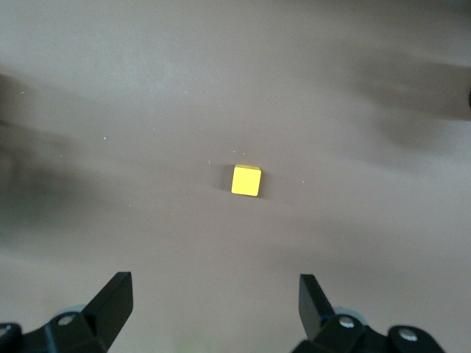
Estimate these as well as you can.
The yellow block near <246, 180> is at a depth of 530 millimetres.
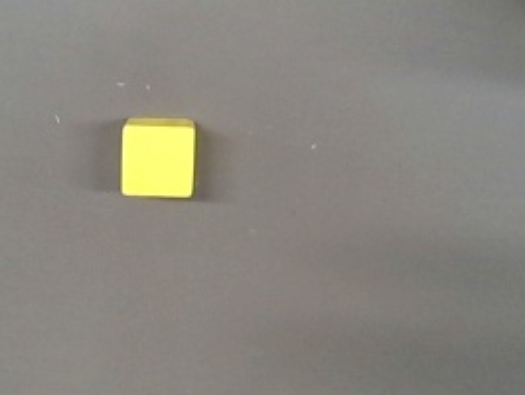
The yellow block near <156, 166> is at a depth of 531 millimetres.
